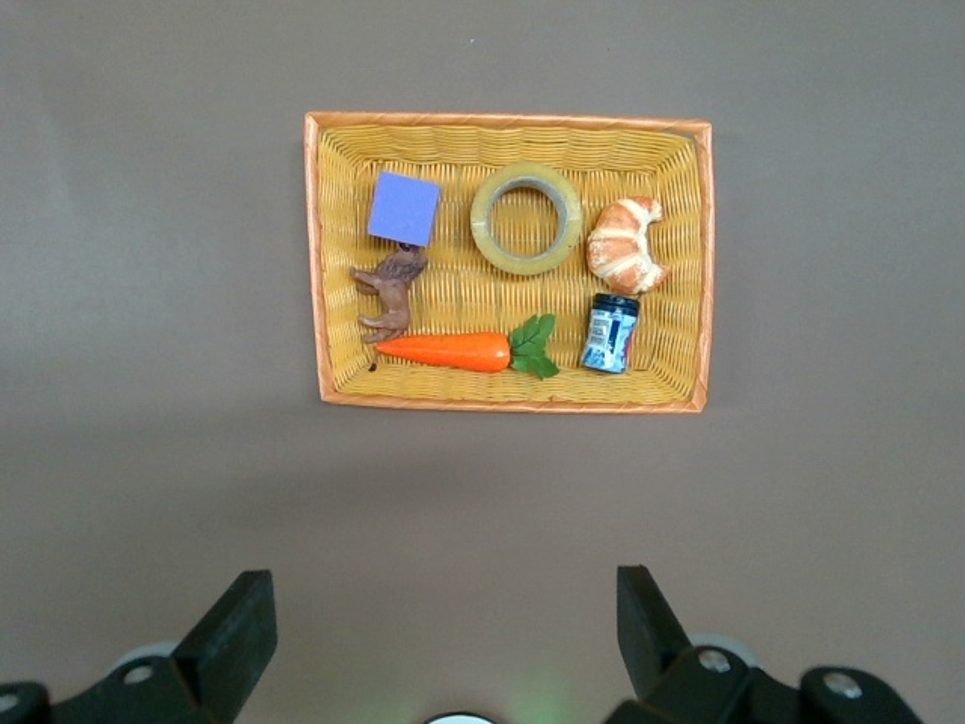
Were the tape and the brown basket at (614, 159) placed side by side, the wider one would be the brown basket.
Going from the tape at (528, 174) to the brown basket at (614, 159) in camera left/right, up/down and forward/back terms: 3.6in right, 0.9in up and 0.9in forward.
